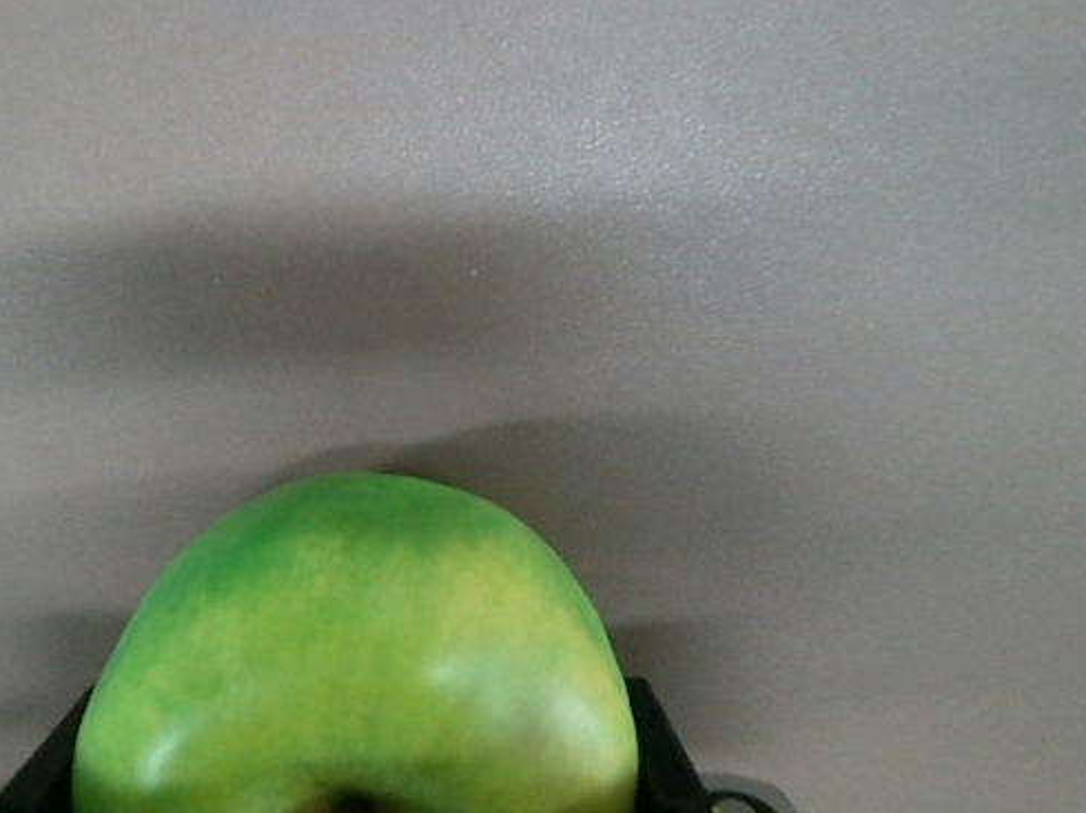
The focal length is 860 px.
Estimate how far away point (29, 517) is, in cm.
17.5
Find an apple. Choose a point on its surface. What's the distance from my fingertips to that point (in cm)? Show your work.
Where the fingertips would meet: at (369, 703), depth ≈ 16.4 cm
Apple: at (360, 714), depth ≈ 10.6 cm
Ahead = object depth - fingertip depth = 10.6 - 16.4 = -5.8 cm
Right of the fingertips ≈ 0.3 cm
Down from the fingertips ≈ -2.0 cm
Total distance = √(ahead² + right² + down²) = √((-5.8)² + 0.3² + (-2.0)²) = 6.1 cm
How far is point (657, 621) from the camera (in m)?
0.171
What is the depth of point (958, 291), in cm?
15.7
